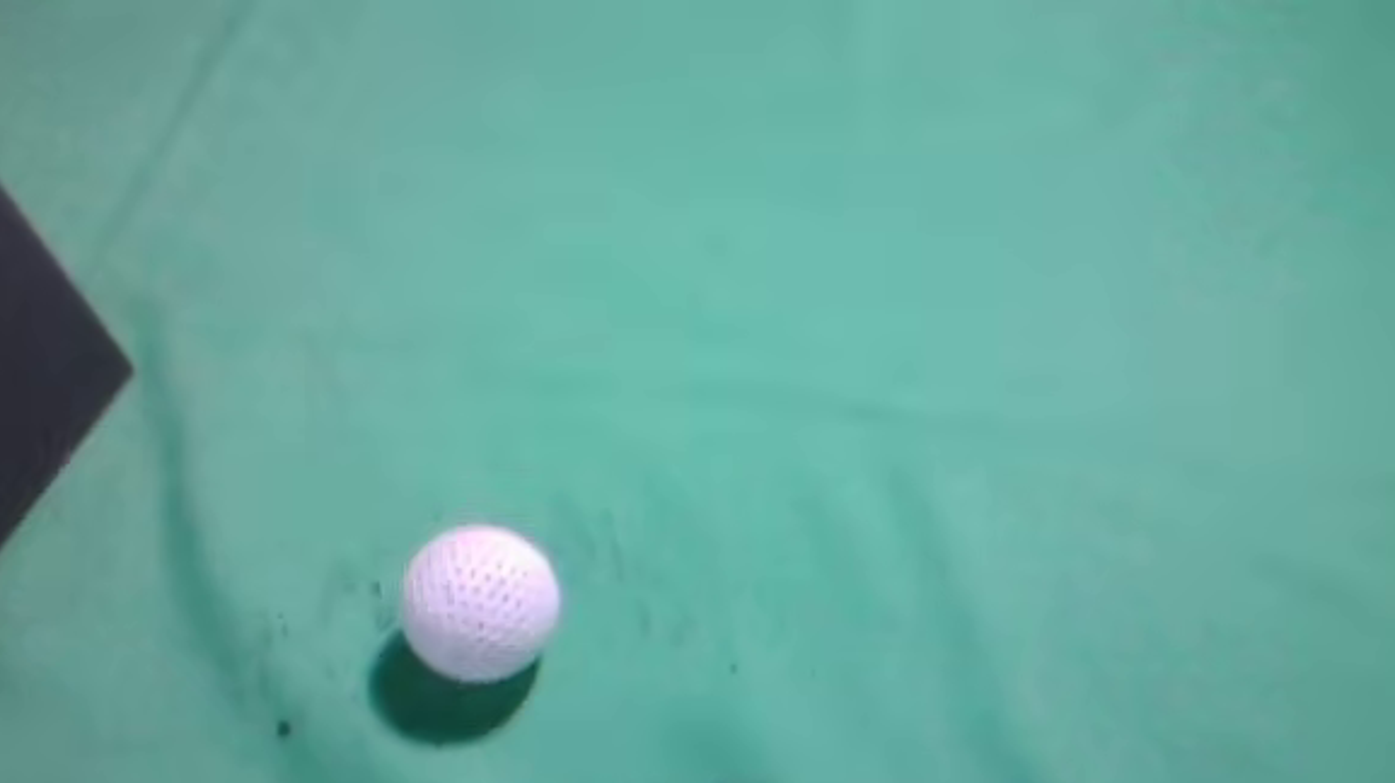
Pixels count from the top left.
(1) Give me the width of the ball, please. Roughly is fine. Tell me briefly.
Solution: About 38 mm across.
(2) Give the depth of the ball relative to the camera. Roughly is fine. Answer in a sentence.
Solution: It's roughly 282 mm from the lens.
